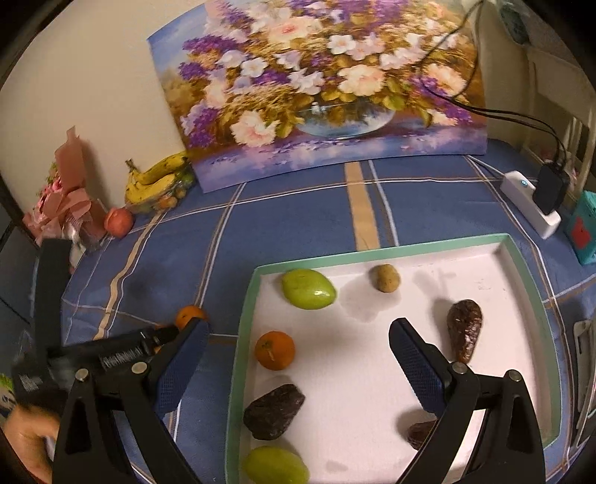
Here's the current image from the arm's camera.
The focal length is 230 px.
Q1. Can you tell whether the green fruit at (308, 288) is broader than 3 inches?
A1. no

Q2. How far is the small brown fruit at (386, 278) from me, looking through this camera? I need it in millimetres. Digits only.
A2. 200

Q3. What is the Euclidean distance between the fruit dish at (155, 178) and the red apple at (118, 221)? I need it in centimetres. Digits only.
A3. 14.7

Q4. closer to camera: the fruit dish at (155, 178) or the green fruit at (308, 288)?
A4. green fruit

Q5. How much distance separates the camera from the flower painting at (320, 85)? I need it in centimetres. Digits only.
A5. 29.0

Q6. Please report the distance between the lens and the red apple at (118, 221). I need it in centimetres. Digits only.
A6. 43.5

